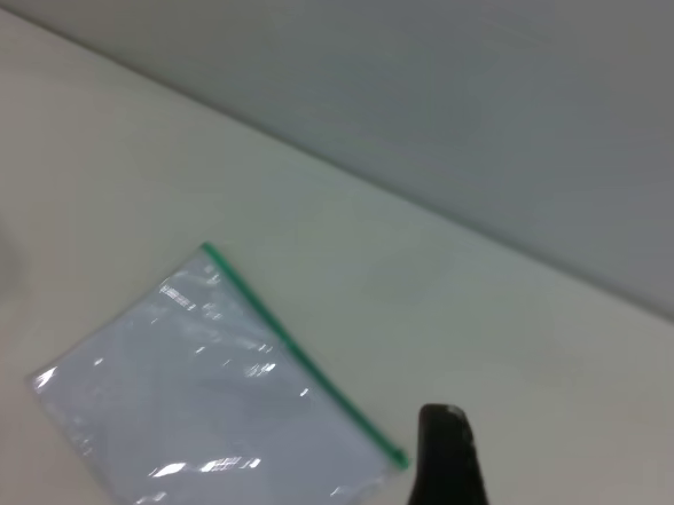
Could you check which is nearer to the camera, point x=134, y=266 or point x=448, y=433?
Point x=448, y=433, I think.
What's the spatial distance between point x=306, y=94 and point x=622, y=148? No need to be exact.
I'd say 33 centimetres.
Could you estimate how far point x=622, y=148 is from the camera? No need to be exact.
Somewhere near 62 centimetres.
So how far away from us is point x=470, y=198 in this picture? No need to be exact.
Its depth is about 79 centimetres.
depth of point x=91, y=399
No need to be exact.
70 centimetres from the camera.
